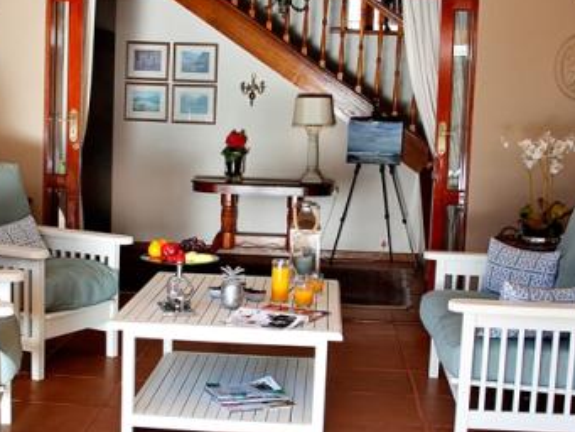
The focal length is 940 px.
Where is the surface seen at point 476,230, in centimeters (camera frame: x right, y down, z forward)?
(109, 8, 555)

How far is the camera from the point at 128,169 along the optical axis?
7.72m

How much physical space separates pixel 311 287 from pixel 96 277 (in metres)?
1.13

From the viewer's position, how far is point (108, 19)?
24.0 ft

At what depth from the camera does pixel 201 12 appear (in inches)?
290

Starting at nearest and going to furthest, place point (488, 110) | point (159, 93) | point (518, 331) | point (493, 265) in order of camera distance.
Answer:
point (518, 331) < point (493, 265) < point (488, 110) < point (159, 93)

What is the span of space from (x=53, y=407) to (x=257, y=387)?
2.75ft

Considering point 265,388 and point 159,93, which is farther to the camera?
point 159,93

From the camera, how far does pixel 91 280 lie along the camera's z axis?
4.39 metres

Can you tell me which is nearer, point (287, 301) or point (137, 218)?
point (287, 301)

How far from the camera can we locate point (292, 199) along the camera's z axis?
22.8 feet

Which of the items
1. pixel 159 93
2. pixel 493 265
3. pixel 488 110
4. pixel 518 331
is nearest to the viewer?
pixel 518 331

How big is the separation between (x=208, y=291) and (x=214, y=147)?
3747 mm

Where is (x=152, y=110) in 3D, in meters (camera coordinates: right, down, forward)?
(-1.10, -0.86, 7.65)

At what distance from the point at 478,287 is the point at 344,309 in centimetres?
138

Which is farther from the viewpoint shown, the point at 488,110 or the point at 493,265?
the point at 488,110

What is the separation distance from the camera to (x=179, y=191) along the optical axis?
7740mm

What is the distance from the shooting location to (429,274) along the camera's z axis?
18.7ft

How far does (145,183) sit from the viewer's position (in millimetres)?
7740

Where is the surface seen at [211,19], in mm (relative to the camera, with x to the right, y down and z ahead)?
(-597, -1548, 7374)

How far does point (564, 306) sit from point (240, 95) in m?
4.59

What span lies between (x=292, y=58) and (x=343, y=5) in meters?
0.57

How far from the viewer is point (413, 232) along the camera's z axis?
7.59 metres
